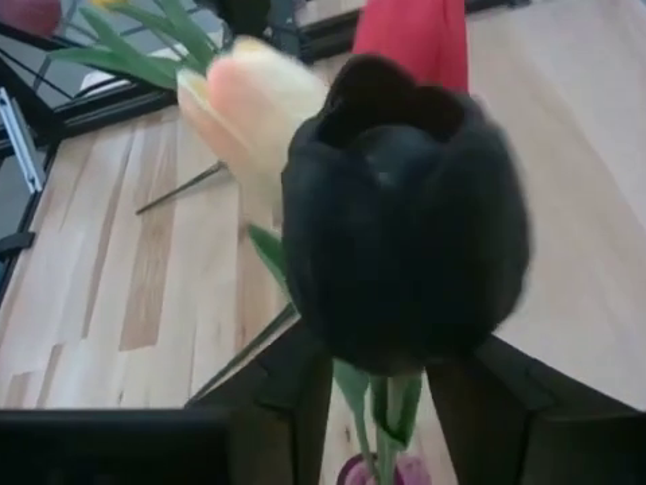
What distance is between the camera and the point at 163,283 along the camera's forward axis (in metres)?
0.497

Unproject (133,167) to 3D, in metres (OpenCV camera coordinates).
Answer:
(-0.269, -0.107, 0.630)

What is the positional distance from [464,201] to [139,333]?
47.2 centimetres

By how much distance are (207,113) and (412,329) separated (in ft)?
0.233

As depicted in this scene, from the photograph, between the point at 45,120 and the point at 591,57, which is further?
the point at 45,120

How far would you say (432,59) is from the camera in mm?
98

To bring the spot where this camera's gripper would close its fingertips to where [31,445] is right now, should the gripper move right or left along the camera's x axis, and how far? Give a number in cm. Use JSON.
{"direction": "left", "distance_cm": 3.8}

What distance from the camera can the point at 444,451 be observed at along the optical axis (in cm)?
32.7

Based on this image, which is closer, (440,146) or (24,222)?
(440,146)

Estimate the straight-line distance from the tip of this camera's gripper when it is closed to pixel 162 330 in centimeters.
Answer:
40.5

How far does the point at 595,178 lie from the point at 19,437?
19.11 inches

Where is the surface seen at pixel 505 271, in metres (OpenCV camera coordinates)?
(0.028, 0.004, 0.065)

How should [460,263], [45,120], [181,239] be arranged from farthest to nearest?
[45,120], [181,239], [460,263]

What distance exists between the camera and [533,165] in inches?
17.53

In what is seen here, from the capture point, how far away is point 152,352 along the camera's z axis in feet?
1.481

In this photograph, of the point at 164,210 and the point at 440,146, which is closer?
the point at 440,146

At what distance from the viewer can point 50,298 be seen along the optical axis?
0.534 m

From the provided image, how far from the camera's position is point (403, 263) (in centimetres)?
6.5

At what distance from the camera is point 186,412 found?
36 mm

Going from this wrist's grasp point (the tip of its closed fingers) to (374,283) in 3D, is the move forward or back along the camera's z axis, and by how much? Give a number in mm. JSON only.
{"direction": "back", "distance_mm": 42}

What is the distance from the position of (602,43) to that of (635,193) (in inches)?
8.93

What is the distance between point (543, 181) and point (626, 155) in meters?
0.084

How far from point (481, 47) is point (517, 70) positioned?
0.069 metres

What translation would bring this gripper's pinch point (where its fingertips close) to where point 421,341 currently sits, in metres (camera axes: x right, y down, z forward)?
(0.002, -0.003, -0.039)

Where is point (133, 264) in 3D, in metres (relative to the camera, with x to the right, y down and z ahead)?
(-0.225, 0.026, 0.526)

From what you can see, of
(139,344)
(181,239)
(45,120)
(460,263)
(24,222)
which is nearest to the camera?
(460,263)

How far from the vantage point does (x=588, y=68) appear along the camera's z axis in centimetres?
49.5
